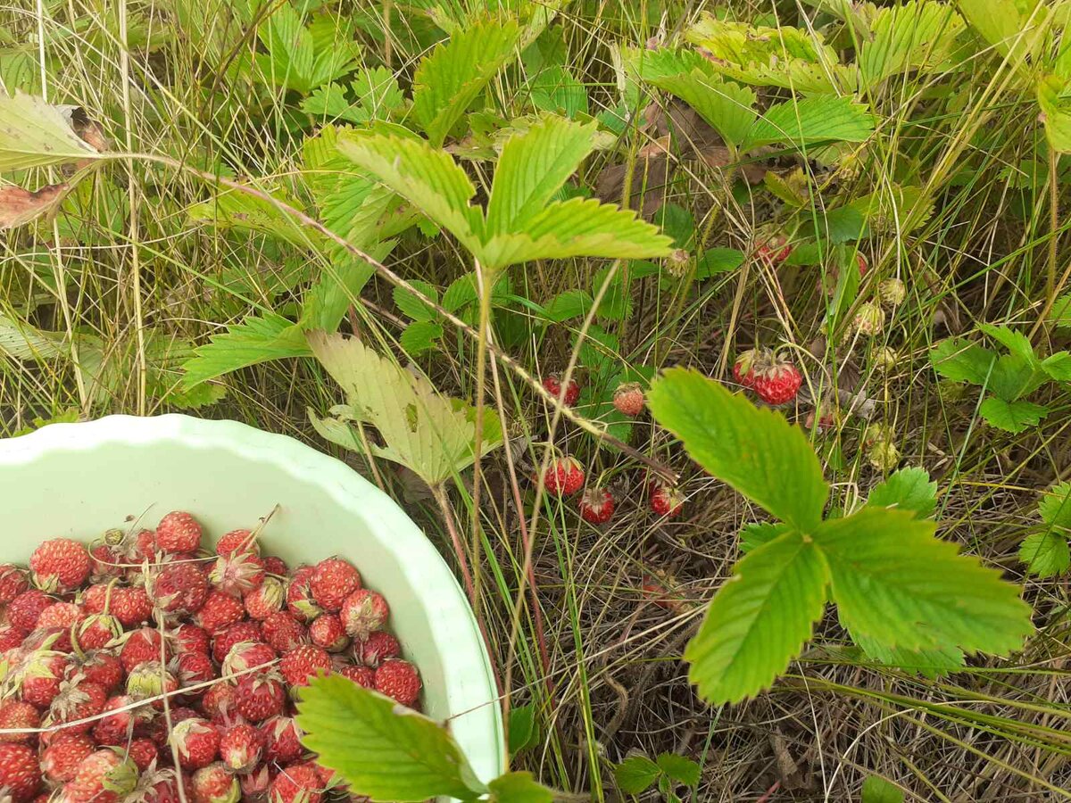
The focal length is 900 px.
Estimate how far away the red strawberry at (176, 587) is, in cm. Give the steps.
Edges: (150, 587), (208, 587)
Real size ≈ 1.9 cm
Size in pixels = 208 - 150 = 58 px
Depth = focal length · real size / size in pixels = 900 · 1.9 / 58 = 29.5 cm
